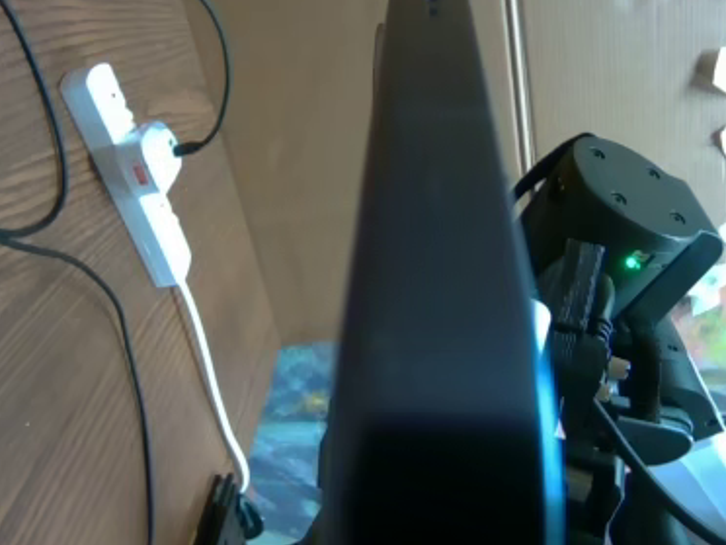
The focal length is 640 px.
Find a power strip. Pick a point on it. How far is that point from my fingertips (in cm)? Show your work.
Where the fingertips would meet: pixel (370, 522), depth ≈ 9.5 cm
Power strip: pixel (137, 161), depth ≈ 52.5 cm
Forward = object depth − fingertip depth = 52.5 − 9.5 = 43.0 cm
Right of the fingertips ≈ -19.7 cm
Down from the fingertips ≈ -14.7 cm
Distance = √(forward² + right² + down²) = √(43.0² + (-19.7)² + (-14.7)²) = 49.5 cm
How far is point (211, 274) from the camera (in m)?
0.784
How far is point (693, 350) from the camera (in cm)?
110.5
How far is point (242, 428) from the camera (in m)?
0.802
